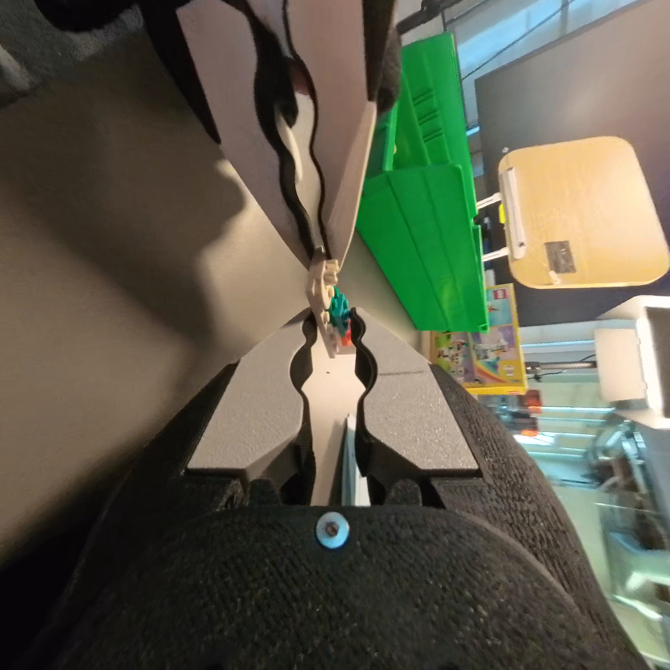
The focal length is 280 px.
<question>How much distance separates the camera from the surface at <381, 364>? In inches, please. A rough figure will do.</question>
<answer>4 inches.</answer>
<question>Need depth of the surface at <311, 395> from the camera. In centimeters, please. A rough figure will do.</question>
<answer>19 centimeters.</answer>
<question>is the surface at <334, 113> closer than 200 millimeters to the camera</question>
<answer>Yep.</answer>
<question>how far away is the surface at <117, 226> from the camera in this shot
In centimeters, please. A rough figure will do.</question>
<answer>10 centimeters.</answer>
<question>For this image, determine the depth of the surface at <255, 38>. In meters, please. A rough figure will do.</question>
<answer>0.10 meters.</answer>
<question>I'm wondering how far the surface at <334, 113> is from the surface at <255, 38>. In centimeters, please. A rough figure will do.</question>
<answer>4 centimeters.</answer>
